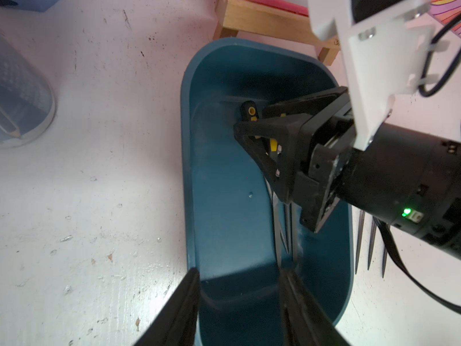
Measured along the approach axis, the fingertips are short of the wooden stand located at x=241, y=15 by 137 mm.
